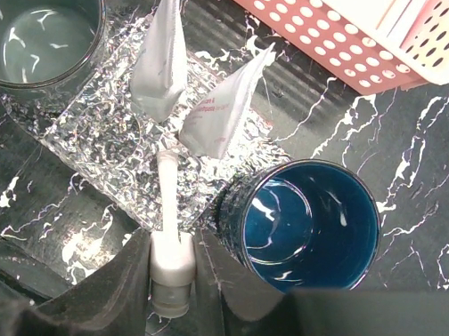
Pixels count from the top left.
whats the distance gripper tips -> the blue cup near x=298, y=217
Reply in plain English.
Answer: Distance from the fingertips to the blue cup near x=298, y=217: 19.3 centimetres.
Determine whether the grey-green cup near x=20, y=20 is within 40 centimetres of the end-effector fingertips. (yes/no)
Answer: Yes.
